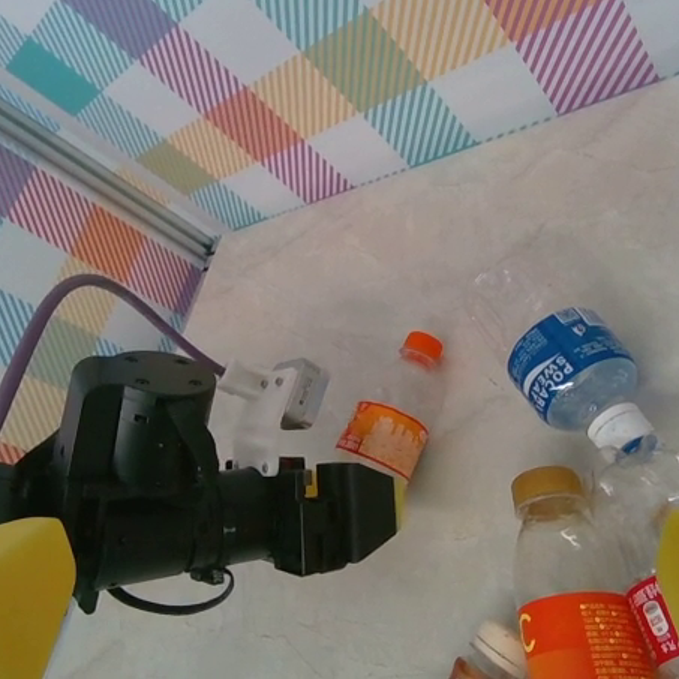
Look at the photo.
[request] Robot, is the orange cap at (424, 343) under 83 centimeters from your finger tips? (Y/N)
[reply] Y
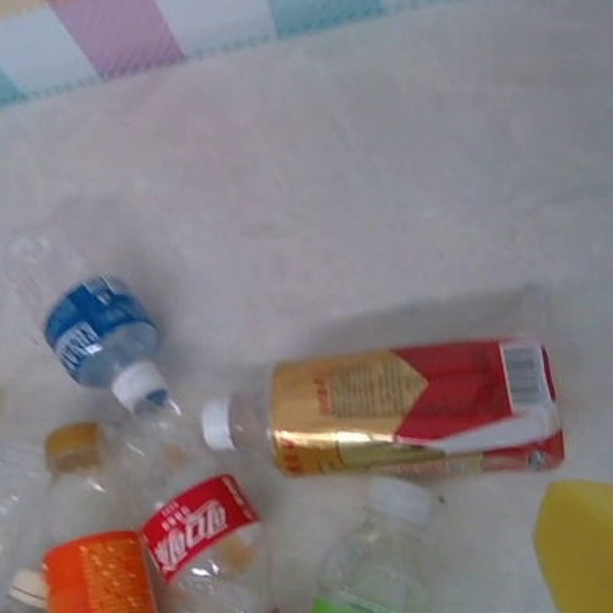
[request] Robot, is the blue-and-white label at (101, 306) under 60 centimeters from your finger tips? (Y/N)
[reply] Y
